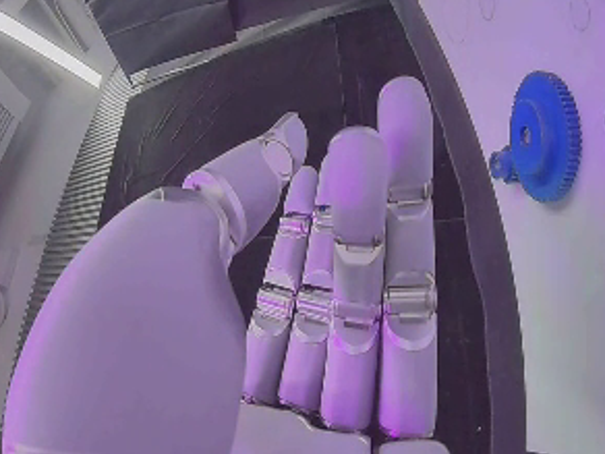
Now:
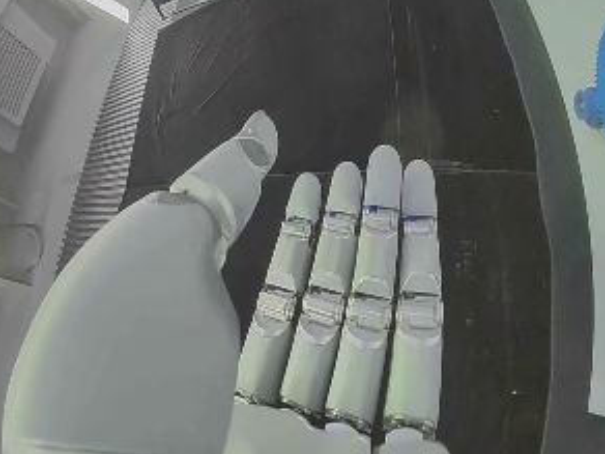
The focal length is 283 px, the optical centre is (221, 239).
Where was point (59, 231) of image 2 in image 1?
[24, 292]
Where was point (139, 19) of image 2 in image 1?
[110, 86]
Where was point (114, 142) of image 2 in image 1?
[83, 205]
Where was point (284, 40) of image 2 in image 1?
[245, 112]
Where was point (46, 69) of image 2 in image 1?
[18, 128]
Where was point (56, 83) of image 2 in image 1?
[28, 144]
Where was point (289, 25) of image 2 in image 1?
[249, 98]
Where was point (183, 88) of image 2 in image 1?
[149, 156]
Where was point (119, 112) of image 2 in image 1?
[87, 177]
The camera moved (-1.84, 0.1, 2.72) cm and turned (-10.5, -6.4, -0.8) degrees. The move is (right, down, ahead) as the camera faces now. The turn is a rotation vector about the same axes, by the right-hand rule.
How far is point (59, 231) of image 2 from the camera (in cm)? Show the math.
Match in image 1: (24, 292)
Lens distortion: too large to triangulate
Depth: about 133.1 cm
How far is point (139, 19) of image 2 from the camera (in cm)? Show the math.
Match in image 1: (110, 86)
Lens distortion: too large to triangulate
Depth: about 154.2 cm
